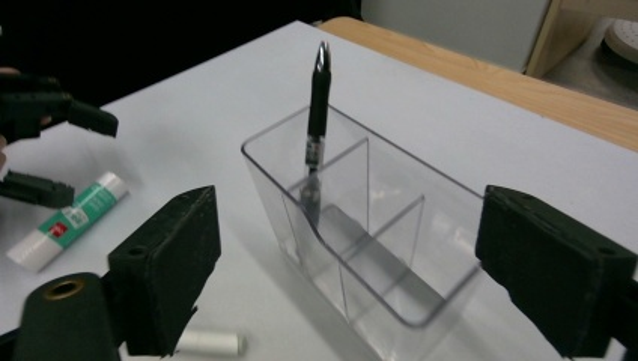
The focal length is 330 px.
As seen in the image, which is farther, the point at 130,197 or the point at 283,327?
the point at 130,197

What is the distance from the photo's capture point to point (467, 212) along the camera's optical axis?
6.03 inches

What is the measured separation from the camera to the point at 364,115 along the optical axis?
0.356 m

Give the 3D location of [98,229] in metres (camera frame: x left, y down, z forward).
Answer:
(0.195, 0.044, 0.288)

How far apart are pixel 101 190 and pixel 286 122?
20.3 cm

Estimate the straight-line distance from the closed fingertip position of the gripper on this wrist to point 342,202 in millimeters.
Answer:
97

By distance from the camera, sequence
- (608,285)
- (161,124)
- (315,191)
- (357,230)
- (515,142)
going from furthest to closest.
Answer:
(161,124), (515,142), (357,230), (315,191), (608,285)

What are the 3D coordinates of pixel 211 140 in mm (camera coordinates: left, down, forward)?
(117, -43, 357)

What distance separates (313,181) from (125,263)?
11.8 cm

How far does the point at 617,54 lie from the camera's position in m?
1.454

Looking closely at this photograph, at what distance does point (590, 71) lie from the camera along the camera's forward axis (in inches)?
55.15

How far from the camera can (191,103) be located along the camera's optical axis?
417 mm

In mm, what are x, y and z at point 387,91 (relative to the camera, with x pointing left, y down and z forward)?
(-81, -105, 384)

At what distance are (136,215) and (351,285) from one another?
0.762 feet

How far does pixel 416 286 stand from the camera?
0.217 metres

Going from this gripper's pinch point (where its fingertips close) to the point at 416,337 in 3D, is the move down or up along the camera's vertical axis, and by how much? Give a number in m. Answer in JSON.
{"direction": "down", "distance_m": 0.055}

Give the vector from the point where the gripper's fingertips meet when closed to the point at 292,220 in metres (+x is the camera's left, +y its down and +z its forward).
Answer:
(0.022, 0.014, 0.059)

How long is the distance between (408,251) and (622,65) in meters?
1.812

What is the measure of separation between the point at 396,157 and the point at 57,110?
11.93 inches

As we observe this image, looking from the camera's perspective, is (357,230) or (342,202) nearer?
(342,202)

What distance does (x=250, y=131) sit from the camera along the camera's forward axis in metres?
0.360

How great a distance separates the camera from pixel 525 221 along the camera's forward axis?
0.078 m

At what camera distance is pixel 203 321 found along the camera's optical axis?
22.0 centimetres

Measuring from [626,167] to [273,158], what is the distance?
28.8cm

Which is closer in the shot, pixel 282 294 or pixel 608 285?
pixel 608 285

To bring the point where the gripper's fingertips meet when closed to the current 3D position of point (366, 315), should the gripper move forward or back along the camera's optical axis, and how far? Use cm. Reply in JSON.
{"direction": "forward", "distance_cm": 4.6}

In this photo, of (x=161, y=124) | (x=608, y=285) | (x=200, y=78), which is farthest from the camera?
(x=200, y=78)
